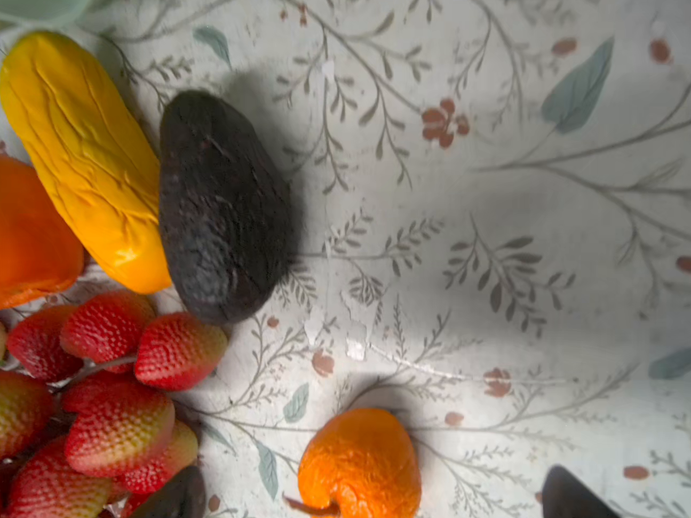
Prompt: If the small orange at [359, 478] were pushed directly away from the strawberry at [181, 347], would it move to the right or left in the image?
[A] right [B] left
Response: A

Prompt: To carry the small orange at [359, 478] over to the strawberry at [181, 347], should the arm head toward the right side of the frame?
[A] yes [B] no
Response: B

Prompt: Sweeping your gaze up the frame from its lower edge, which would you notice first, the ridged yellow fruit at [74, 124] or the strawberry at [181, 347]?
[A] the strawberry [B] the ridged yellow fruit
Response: A

